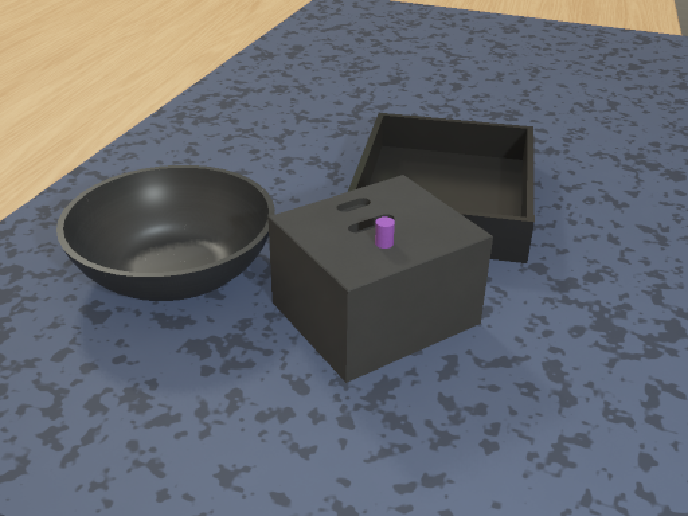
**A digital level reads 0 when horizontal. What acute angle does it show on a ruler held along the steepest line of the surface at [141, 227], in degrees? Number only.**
39

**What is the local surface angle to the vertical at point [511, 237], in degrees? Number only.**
0

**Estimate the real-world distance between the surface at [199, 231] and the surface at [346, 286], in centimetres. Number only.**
13.6

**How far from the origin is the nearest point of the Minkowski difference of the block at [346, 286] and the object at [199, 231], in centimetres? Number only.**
0.6

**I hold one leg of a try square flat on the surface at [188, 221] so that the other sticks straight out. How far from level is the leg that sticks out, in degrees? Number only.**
51

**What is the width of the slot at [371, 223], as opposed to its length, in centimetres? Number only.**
0.7

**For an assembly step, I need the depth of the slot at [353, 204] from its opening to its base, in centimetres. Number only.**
0.3

